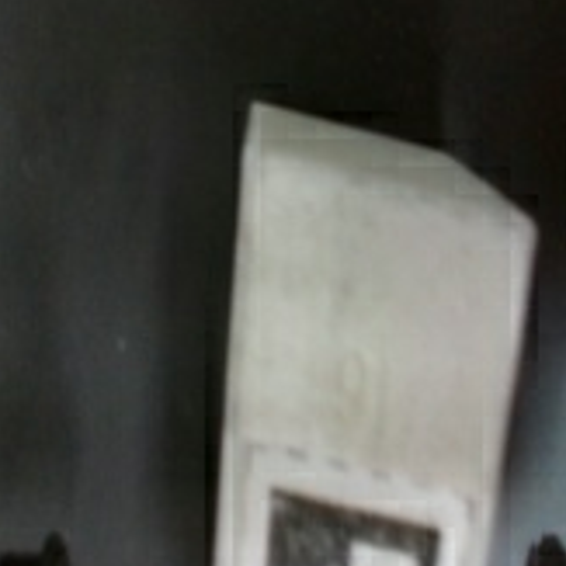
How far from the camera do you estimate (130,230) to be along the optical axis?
0.088 meters

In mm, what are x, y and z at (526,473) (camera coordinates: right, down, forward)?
(42, 18, 95)

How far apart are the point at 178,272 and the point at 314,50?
0.029 metres

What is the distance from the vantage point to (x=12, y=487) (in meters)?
0.093

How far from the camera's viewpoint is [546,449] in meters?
0.095

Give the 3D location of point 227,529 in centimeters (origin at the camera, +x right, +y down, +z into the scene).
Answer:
(-0.7, 1.6, 6.4)

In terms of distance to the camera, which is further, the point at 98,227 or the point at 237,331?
the point at 98,227

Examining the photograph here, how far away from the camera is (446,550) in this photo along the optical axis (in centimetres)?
6.4

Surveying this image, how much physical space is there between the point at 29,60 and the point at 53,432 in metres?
0.034

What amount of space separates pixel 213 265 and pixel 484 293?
1.73 inches

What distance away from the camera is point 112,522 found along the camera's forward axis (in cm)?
9.5

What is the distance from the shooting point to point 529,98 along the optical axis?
8.7 centimetres

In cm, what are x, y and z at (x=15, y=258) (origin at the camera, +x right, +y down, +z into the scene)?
(-4.3, -0.2, 8.8)

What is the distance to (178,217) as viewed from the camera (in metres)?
0.088

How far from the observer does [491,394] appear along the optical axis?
0.202 feet

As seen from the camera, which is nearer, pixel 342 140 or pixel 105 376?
pixel 342 140

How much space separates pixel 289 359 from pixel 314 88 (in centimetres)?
3.3

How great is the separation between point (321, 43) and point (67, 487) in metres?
0.060

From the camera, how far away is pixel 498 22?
85 millimetres

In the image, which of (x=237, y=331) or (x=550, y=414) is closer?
(x=237, y=331)
